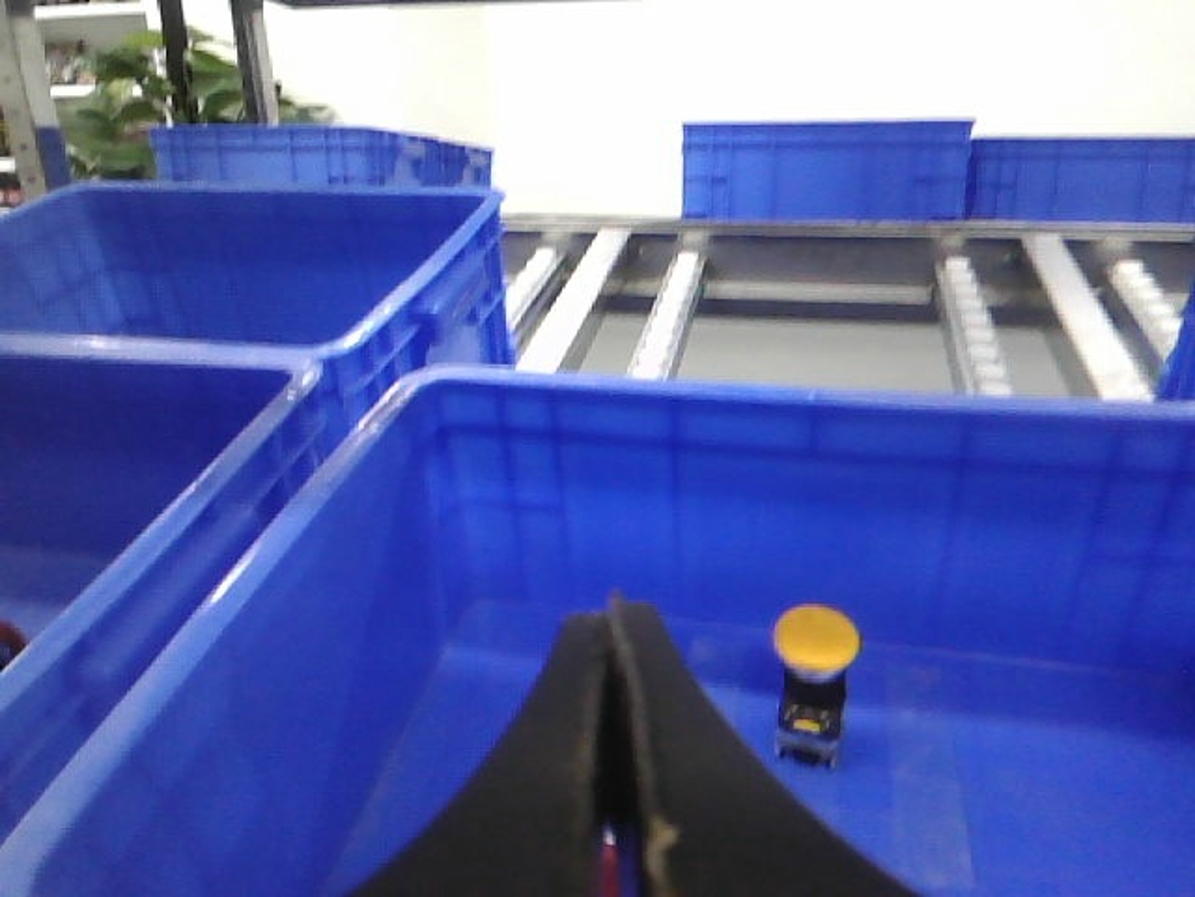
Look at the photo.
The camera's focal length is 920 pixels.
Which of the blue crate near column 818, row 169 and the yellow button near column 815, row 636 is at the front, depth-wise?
The yellow button

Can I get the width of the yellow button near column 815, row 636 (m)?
0.036 metres

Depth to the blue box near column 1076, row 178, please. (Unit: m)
1.660 metres

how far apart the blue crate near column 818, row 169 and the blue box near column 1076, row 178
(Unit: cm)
56.4 centimetres

